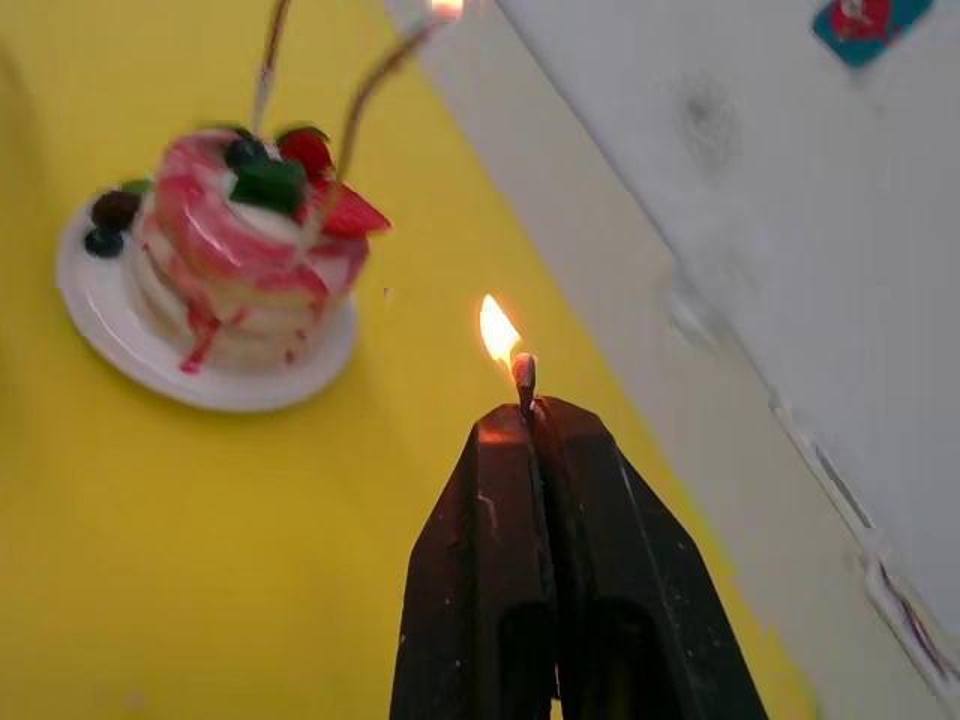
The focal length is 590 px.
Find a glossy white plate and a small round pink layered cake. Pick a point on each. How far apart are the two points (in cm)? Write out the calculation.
Glossy white plate: at (101, 311), depth ~ 21.6 cm
Small round pink layered cake: at (221, 281), depth ~ 20.0 cm
Offset in the image plane ~ 5.3 cm
Depth offset = 21.6 - 20.0 = 1.6 cm
Distance = sqrt(offset in the image plane**2 + depth offset**2) = sqrt(5.3**2 + 1.6**2) = 5.5 cm
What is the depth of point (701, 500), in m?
0.431
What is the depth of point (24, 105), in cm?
25.4
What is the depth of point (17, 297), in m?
0.213
